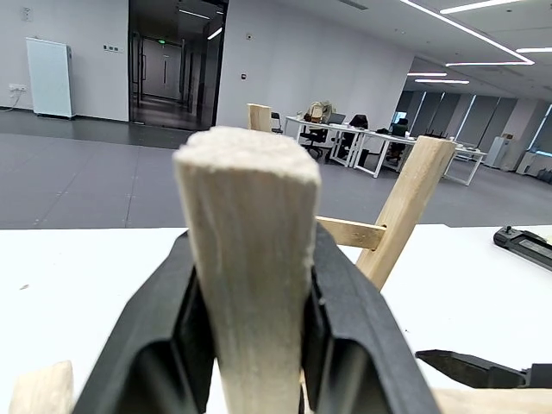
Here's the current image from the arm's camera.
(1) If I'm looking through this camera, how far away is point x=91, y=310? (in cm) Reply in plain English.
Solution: The distance between the lens and point x=91, y=310 is 26.0 cm.
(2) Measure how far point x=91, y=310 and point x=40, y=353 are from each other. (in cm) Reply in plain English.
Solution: From point x=91, y=310 to point x=40, y=353 it is 5.2 cm.
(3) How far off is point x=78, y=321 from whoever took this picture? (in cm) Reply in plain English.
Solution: The distance from the camera to point x=78, y=321 is 24.8 cm.
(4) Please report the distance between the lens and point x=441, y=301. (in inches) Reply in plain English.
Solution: In this image, the depth of point x=441, y=301 is roughly 15.7 in.
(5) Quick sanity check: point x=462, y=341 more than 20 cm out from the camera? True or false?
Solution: true
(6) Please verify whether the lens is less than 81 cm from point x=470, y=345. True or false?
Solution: true
